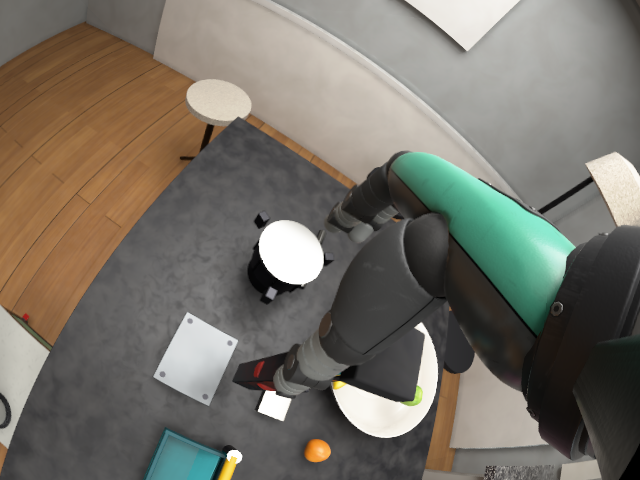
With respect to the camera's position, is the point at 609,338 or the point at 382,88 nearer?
the point at 609,338

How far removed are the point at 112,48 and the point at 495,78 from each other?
3233 millimetres

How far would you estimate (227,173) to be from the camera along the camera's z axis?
74.1 cm

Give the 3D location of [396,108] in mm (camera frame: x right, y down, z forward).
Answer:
(548, -941, 1901)

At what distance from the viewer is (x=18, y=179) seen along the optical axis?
1.081 meters

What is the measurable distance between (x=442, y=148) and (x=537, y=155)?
801 millimetres

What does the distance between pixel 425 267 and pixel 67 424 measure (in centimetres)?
63.1

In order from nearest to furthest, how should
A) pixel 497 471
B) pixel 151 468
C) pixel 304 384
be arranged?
1. pixel 304 384
2. pixel 151 468
3. pixel 497 471

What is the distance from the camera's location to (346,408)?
1.903 ft

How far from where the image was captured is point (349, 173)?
97.69 inches

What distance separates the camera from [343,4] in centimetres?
146.6

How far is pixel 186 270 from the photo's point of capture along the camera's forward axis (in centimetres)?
57.7

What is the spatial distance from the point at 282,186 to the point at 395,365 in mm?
707

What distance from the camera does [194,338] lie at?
505mm

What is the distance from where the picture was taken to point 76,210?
1259 millimetres

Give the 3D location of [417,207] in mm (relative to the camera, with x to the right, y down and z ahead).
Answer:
(38, -13, 109)

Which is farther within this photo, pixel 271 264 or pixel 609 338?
pixel 271 264

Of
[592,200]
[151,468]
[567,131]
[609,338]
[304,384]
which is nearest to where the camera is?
[609,338]

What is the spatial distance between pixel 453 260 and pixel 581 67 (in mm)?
2324

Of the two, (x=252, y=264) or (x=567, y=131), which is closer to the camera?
(x=252, y=264)

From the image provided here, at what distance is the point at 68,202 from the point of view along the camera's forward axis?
48.99 inches

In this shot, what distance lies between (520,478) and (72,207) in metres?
2.656

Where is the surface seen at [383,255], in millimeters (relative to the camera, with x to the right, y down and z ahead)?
(22, 5, 100)
